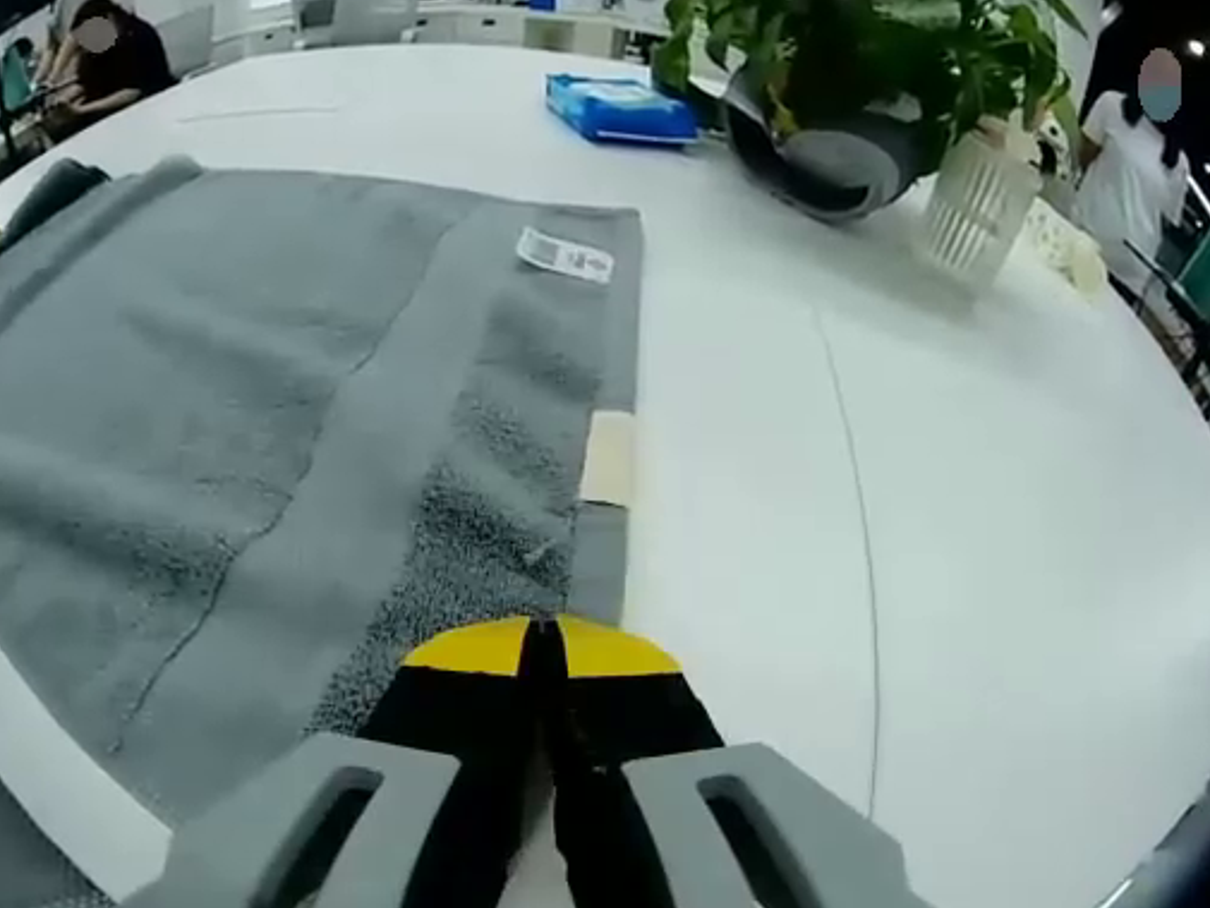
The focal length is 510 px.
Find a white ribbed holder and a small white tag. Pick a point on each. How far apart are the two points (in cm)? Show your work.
White ribbed holder: at (954, 238), depth ≈ 27.1 cm
Small white tag: at (554, 255), depth ≈ 24.2 cm
Gap in the image plane ≈ 30.9 cm
Depth gap = 27.1 - 24.2 = 2.9 cm
Distance = √(gap in the image plane² + depth gap²) = √(30.9² + 2.9²) = 31.0 cm
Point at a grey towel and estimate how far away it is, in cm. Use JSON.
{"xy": [240, 434], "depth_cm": 15.0}
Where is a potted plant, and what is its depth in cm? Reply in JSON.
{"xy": [870, 51], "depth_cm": 20.9}
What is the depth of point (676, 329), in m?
0.214
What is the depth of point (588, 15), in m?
2.399
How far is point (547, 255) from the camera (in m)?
0.242
